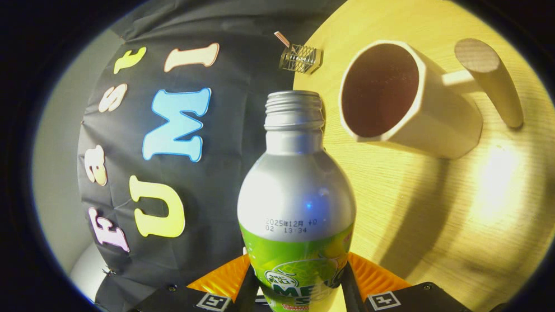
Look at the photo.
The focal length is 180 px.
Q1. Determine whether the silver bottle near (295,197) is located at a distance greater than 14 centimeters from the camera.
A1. no

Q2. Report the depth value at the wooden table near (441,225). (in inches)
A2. Around 4.8 inches.

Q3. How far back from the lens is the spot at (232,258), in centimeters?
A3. 72.0 centimeters or so.

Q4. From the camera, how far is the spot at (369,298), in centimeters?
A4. 5.2 centimeters from the camera.

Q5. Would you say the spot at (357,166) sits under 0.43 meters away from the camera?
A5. yes

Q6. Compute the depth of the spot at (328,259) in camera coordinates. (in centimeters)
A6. I'd say 7.7 centimeters.

